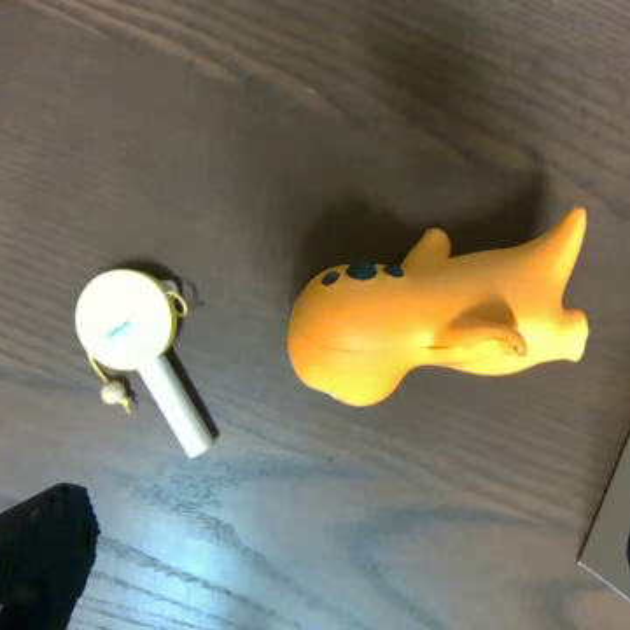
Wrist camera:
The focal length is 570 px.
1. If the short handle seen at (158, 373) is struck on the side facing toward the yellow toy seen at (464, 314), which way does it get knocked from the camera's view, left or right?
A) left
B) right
A
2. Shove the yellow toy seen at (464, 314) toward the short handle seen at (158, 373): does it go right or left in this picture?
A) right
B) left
B
